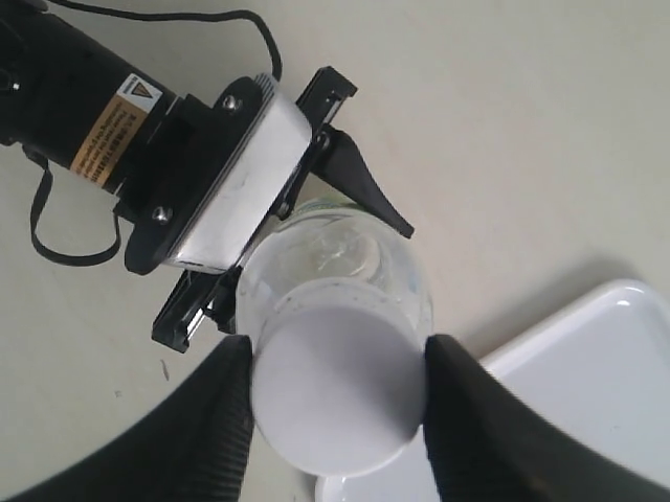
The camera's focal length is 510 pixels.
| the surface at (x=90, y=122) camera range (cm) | 21.5 |
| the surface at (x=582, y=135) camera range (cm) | 35.1 |
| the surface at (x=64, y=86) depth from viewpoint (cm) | 21.1 |
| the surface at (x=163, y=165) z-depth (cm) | 22.4 |
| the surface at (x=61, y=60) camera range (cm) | 21.1 |
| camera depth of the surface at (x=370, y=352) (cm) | 10.1 |
